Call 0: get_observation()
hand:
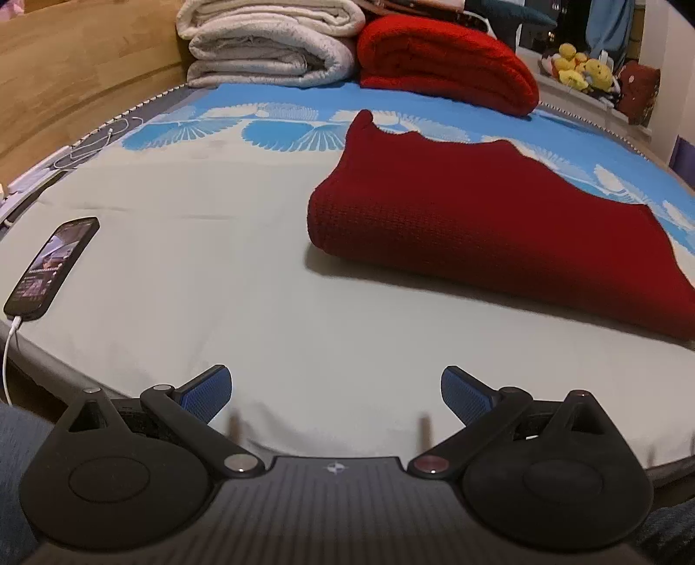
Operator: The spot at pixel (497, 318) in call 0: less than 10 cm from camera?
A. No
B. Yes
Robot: A.
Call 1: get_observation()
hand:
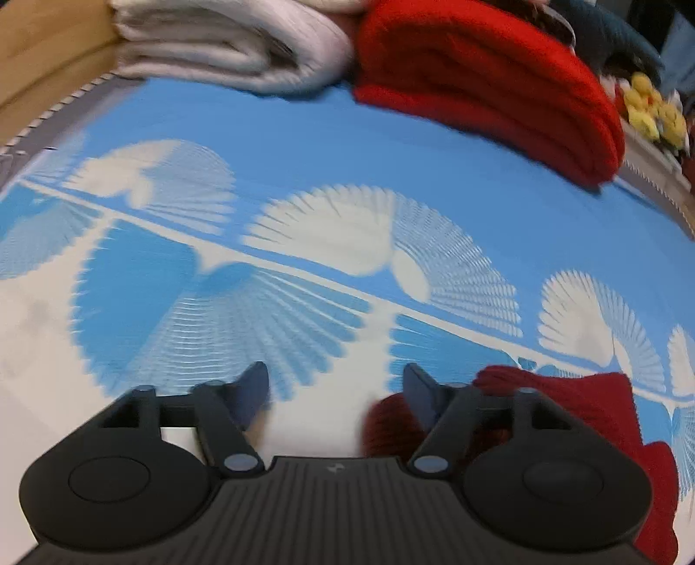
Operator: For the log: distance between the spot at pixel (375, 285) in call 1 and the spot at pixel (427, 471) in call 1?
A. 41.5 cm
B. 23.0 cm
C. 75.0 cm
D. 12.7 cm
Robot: B.
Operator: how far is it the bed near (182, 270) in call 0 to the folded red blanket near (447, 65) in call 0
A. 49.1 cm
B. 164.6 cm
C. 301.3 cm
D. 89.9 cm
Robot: D.
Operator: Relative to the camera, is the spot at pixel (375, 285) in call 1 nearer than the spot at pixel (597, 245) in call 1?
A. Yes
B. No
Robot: A.
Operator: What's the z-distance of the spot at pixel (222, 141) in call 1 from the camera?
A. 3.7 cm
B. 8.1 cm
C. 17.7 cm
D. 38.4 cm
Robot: D.
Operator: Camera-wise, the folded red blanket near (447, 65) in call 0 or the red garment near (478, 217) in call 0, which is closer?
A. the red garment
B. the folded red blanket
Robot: A.
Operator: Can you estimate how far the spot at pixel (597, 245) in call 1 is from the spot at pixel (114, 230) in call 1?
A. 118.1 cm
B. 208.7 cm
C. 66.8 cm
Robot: C.
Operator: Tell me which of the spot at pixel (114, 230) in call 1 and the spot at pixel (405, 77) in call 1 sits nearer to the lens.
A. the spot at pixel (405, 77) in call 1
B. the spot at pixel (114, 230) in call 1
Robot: B.
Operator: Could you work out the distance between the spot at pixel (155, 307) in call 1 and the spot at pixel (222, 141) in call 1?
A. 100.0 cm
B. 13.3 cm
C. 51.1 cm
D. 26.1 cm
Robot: D.
